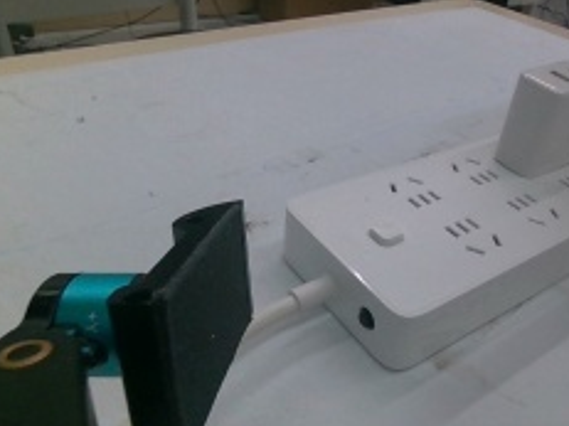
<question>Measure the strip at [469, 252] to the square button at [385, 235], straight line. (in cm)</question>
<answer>About 3.6 cm, straight-line.</answer>
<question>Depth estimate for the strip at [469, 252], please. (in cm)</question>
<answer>About 21.4 cm.</answer>
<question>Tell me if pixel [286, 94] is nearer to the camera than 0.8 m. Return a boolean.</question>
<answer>true</answer>
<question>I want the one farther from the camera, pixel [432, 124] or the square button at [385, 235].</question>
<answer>Pixel [432, 124] lies farther out.</answer>
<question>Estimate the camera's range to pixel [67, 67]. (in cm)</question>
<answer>Its depth is about 44.1 cm.</answer>
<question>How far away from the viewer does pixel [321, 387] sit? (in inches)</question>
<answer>Around 7.7 in.</answer>
